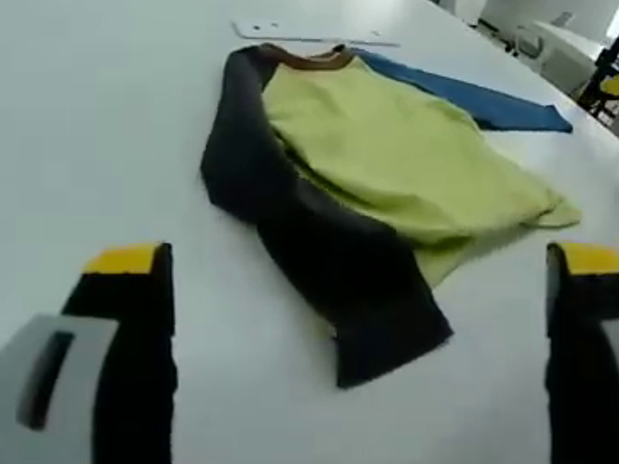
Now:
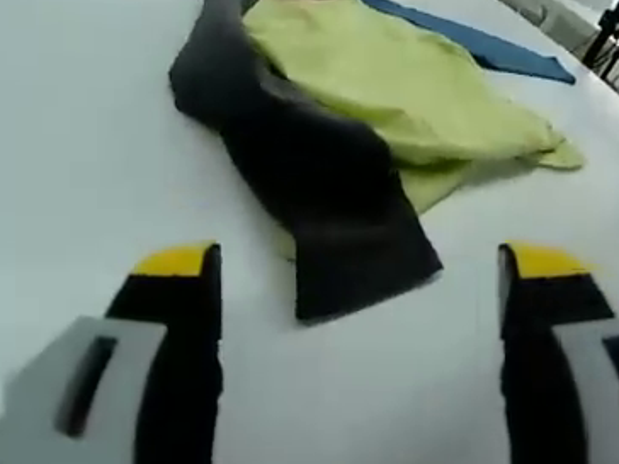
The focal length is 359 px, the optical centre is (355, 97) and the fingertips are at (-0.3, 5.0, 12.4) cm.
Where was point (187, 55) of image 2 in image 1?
[215, 148]
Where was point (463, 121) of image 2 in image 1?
[468, 197]
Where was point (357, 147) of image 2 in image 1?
[377, 244]
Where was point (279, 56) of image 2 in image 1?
[300, 143]
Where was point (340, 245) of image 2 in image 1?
[369, 325]
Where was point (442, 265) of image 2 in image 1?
[453, 331]
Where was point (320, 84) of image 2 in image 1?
[339, 170]
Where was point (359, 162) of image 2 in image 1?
[383, 258]
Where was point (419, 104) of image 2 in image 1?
[428, 184]
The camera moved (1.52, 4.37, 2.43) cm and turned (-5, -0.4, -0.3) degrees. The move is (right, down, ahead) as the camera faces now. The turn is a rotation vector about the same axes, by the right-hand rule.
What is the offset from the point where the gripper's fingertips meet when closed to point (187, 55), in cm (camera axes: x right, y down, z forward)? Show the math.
In image 1: (215, 148)
Lens distortion: too large to triangulate
Estimated depth ~ 22.6 cm
Right of the camera ~ -11.5 cm
Down from the camera ~ -2.9 cm
From the fingertips = (right, down, depth) - fingertips = (-11.5, -2.9, 22.6) - (-0.3, 5.0, 12.4) = (-11.2, -7.9, 10.2) cm
Between the fingers? no
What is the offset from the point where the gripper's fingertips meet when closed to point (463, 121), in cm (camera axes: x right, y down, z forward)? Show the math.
In image 1: (468, 197)
Lens distortion: too large to triangulate
Estimated depth ~ 27.7 cm
Right of the camera ~ 8.6 cm
Down from the camera ~ 1.9 cm
From the fingertips = (right, down, depth) - fingertips = (8.6, 1.9, 27.7) - (-0.3, 5.0, 12.4) = (8.9, -3.1, 15.3) cm
Between the fingers? no
